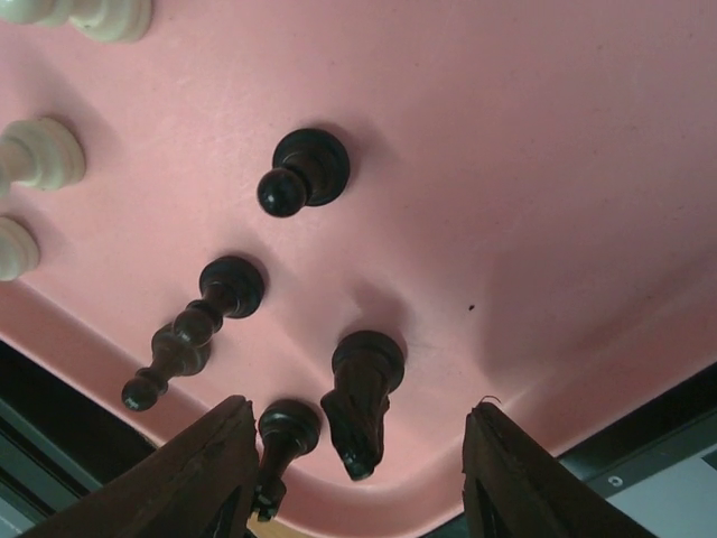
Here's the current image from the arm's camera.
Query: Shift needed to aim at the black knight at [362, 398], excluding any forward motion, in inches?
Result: 0.0 left and 0.3 up
